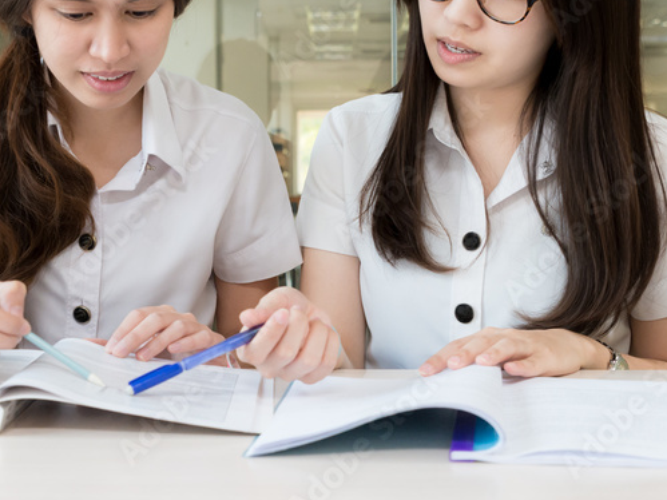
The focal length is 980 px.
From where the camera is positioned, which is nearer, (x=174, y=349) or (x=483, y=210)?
(x=174, y=349)

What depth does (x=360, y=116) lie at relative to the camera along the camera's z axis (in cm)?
145

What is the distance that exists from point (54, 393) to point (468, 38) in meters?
0.71

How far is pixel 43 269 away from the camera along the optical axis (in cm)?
131

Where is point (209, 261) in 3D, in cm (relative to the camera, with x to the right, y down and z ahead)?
(-18, 2, 139)

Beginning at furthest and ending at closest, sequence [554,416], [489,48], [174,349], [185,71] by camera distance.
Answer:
1. [185,71]
2. [489,48]
3. [174,349]
4. [554,416]

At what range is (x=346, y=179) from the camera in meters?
1.38

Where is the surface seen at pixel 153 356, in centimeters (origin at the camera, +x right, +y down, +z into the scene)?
(-19, 11, 104)

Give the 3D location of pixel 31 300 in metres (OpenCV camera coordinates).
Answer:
(-0.41, 0.07, 1.32)

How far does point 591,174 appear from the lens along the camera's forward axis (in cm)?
130

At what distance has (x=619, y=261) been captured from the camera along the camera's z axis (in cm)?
128

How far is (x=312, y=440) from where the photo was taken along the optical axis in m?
0.76

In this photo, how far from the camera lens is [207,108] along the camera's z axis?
4.60ft

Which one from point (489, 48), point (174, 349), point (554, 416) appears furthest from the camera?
point (489, 48)

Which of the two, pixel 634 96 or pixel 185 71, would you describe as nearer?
pixel 634 96

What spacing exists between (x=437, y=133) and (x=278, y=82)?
1.52 meters

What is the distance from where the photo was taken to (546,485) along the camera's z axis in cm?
72

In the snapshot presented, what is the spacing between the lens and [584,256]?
50.5 inches

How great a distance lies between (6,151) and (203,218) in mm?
280

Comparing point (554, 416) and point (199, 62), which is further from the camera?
point (199, 62)

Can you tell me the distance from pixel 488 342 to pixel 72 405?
16.5 inches

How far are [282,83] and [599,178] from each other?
1641 millimetres

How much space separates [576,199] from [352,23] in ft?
5.29
